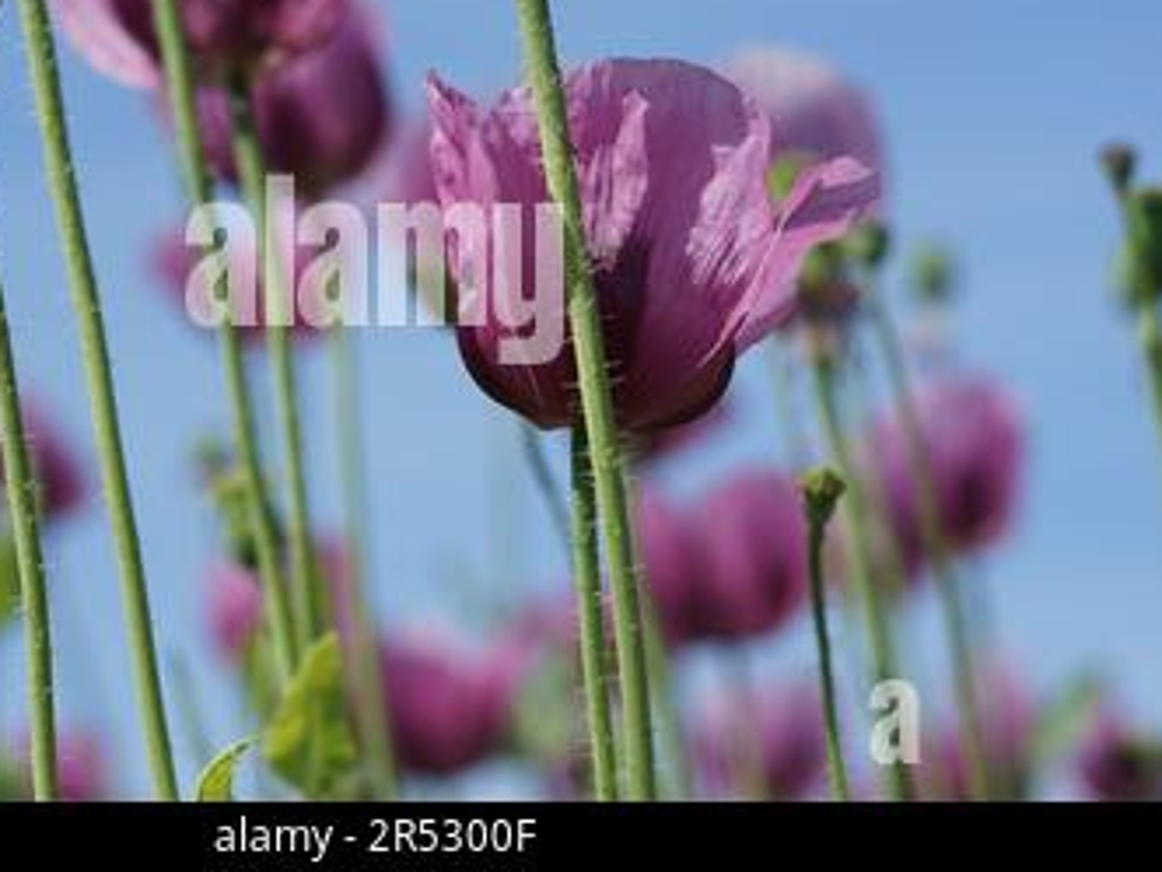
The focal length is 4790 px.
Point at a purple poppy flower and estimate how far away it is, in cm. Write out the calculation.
Position in the image: (638, 236)
Edges: (449, 257), (873, 204)
Size in the image = sqrt((873 - 449)**2 + (257 - 204)**2) = 427 px
Physical size ~ 8.5 cm
Depth = focal length * physical size / size in the image = 4790 * 8.5 / 427 = 95.4 cm
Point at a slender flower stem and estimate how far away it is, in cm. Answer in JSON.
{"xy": [586, 341], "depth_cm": 88.2}
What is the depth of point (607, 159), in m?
0.950
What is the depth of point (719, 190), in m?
0.953
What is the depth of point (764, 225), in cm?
94.6
